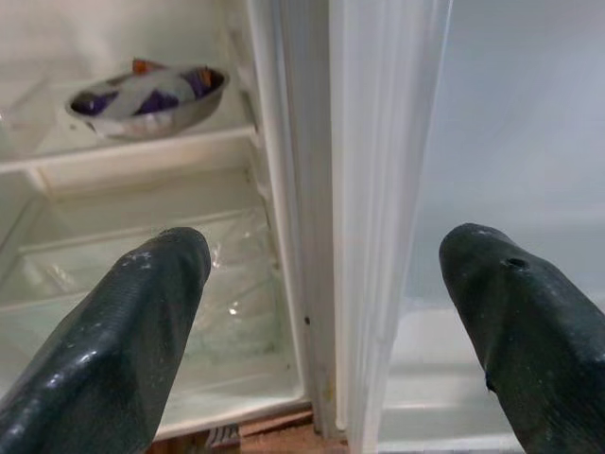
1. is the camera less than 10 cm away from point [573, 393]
Yes
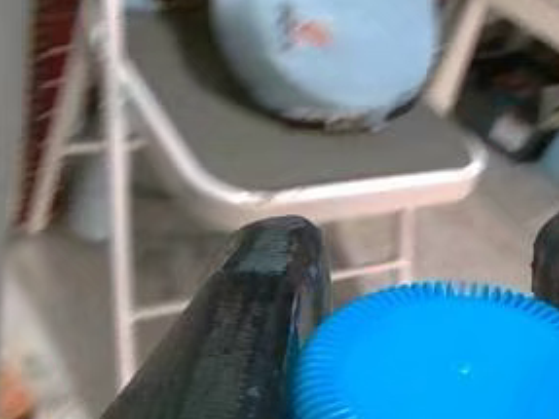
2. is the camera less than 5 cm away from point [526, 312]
No
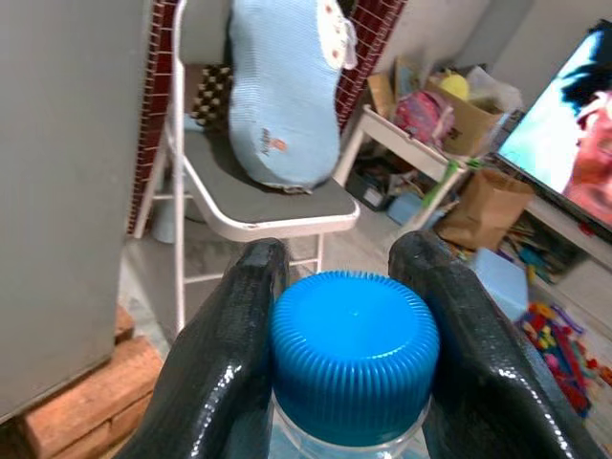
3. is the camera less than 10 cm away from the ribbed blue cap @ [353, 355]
Yes
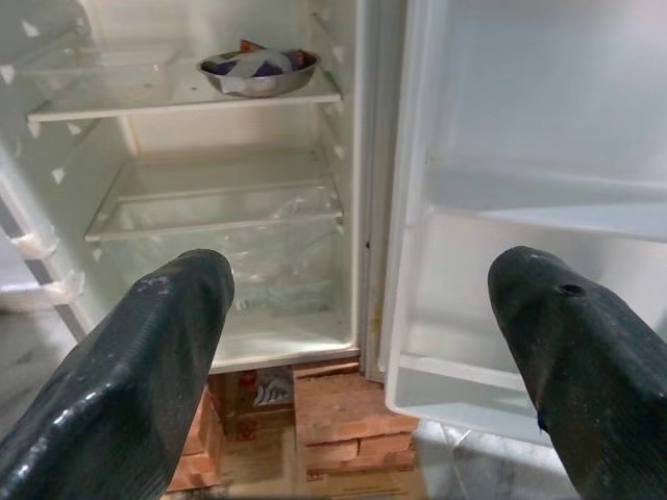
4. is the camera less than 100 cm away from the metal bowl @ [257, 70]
Yes
